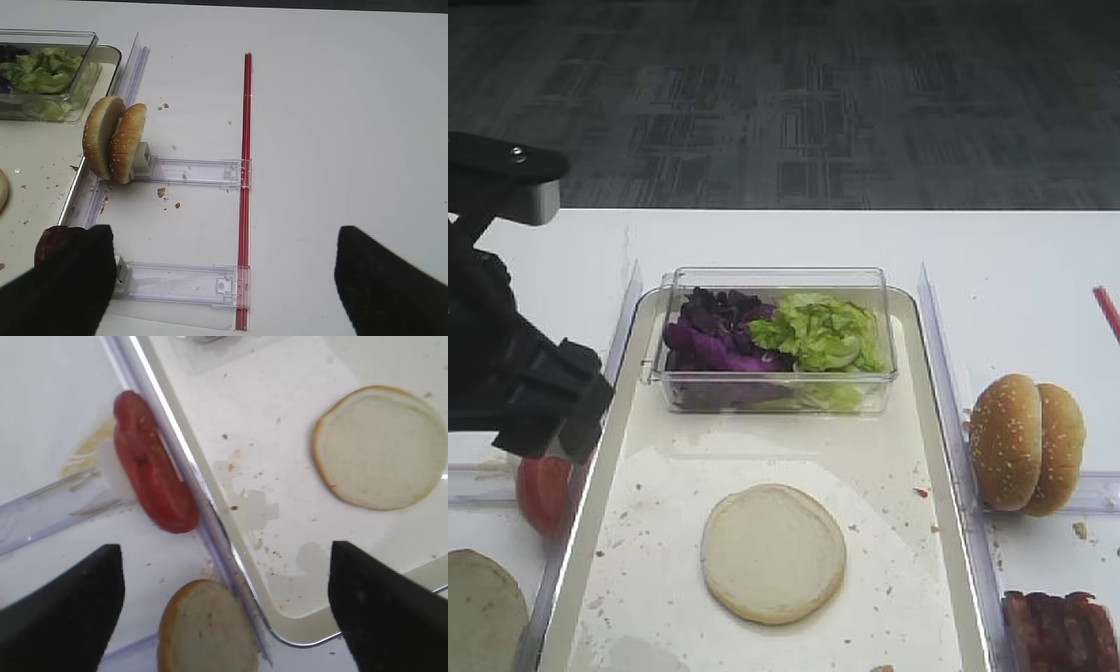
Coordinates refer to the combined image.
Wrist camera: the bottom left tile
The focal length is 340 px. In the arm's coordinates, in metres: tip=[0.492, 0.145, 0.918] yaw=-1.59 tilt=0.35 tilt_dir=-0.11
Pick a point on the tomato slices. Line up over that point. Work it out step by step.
Tomato slices: at (152, 473)
Spot straight below the gripper: (218, 521)
Gap right in the image ≈ -0.039 m
Gap up in the image ≈ 0.035 m
Image right, in the arm's axes = (cos(yaw), sin(yaw)) = (cos(-1.59), sin(-1.59)) = (-0.019, -1.000)
Image up, in the arm's axes = (-sin(yaw), cos(yaw)) = (1.000, -0.019)
Move = gap right · image right + gap up · image up = -0.039 · (-0.019, -1.000) + 0.035 · (1.000, -0.019) = (0.036, 0.038) m
Goal = tip + move = (0.492, 0.145) + (0.036, 0.038) = (0.528, 0.183) m
Length of the move = √(0.036² + 0.038²) = 0.052 m
Already lined up (within 0.02 m)? 0.052 ≥ 0.02, so no
